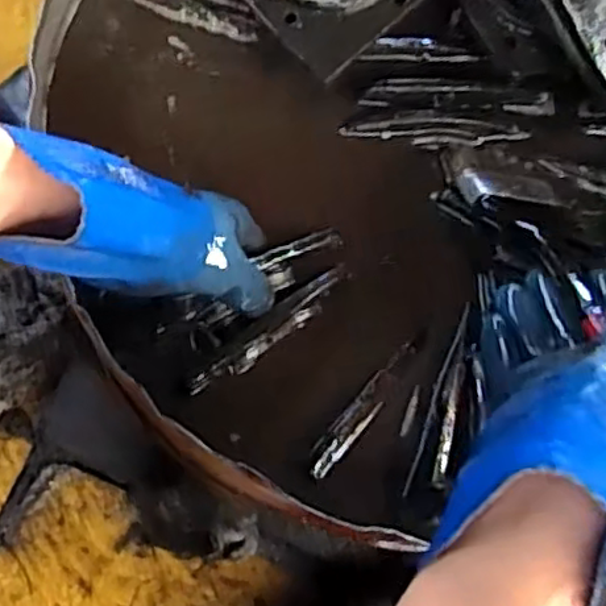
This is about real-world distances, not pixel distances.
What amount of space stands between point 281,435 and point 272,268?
11.2 centimetres

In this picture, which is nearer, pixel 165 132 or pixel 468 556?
pixel 468 556

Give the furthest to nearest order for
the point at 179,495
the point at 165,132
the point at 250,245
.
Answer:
the point at 179,495 → the point at 165,132 → the point at 250,245

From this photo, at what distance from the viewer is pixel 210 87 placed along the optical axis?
585mm

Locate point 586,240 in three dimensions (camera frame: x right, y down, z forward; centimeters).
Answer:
(19.1, -4.3, 56.4)

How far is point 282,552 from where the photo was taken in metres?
0.862

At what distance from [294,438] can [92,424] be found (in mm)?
422

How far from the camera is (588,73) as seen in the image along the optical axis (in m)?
0.527

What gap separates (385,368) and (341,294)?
6.0 centimetres

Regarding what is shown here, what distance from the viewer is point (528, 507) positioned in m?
0.362

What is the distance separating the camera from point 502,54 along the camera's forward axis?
58.6 centimetres

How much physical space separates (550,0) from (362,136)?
5.87 inches

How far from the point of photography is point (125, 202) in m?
0.406

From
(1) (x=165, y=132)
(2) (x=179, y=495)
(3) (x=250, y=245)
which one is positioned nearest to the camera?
(3) (x=250, y=245)

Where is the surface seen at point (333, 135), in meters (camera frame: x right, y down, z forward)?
(0.021, -0.123, 0.583)

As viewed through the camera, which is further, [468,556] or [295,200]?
[295,200]

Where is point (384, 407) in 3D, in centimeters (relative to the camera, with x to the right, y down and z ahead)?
(5.2, 6.9, 53.8)

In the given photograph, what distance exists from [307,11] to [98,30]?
15.9 cm

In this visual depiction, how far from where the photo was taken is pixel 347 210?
57.8 cm

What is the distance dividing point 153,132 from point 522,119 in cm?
27.1

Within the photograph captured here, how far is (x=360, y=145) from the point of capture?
58.3 centimetres

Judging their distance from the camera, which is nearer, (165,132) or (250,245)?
(250,245)

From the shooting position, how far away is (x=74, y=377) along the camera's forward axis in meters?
0.886
